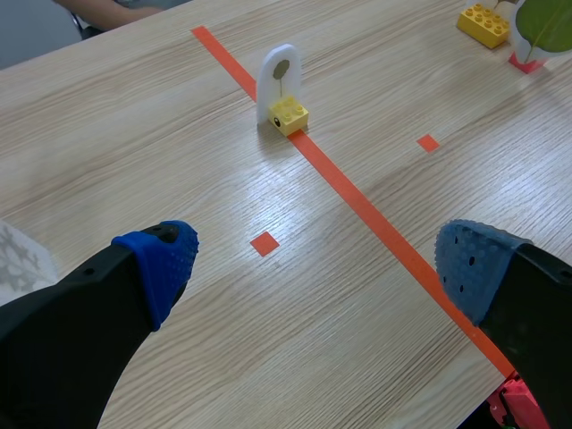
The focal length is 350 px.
Operator: What's the distance from my viewpoint to the spot at (441, 71)?
A. 629mm
B. 912mm
C. 1323mm
D. 434mm
Robot: D
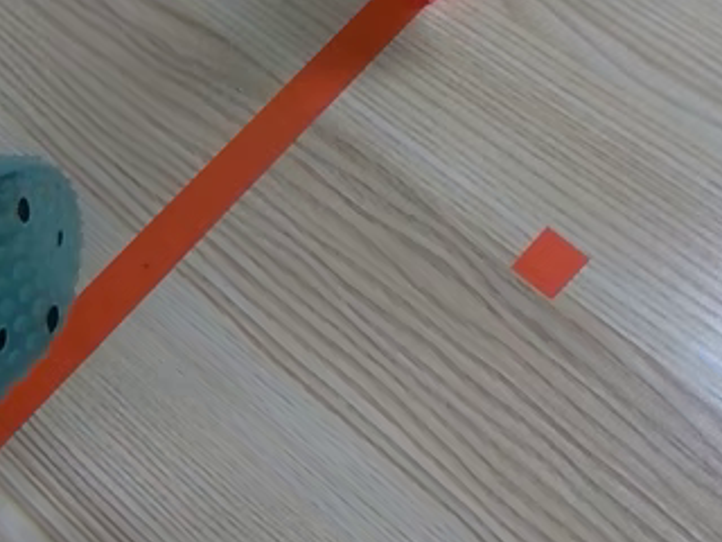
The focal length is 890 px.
Operator: What's the distance from my viewpoint to the spot at (314, 527)?
A. 145mm
B. 302mm
Robot: B
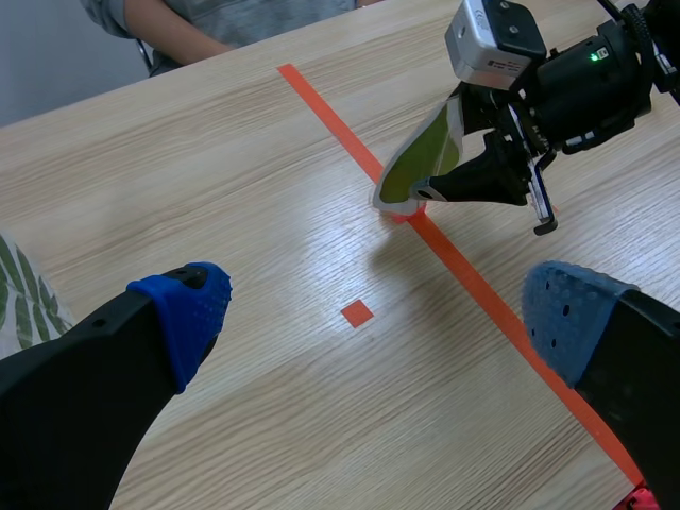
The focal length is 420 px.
Operator: What's the distance from my viewpoint to the spot at (87, 334)?
A. 310mm
B. 72mm
C. 644mm
D. 149mm
Robot: B
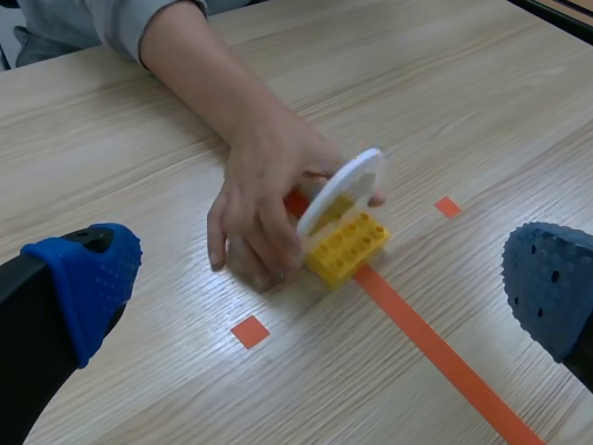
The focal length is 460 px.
Operator: What's the distance from my viewpoint to the spot at (480, 189)?
A. 763mm
B. 433mm
Robot: B
